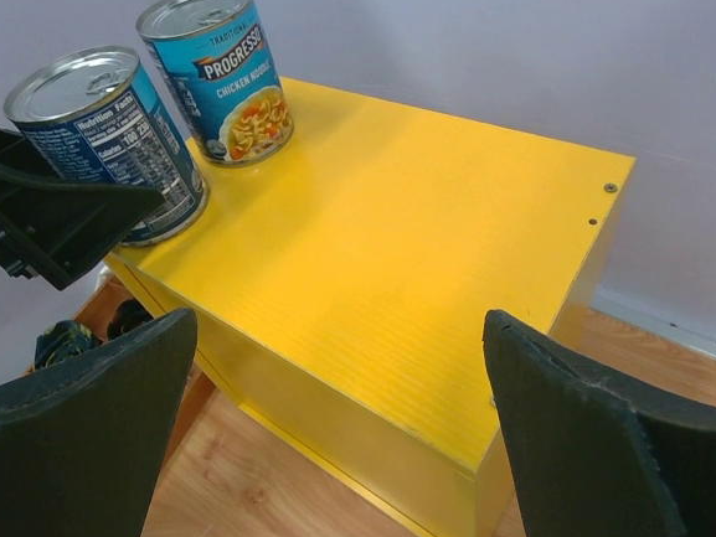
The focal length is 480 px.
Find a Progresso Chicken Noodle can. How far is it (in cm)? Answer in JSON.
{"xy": [204, 35], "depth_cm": 31.5}
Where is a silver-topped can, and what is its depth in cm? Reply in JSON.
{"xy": [91, 109], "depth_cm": 27.5}
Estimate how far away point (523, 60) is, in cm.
49.5
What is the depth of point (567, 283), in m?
0.27
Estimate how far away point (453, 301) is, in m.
0.28
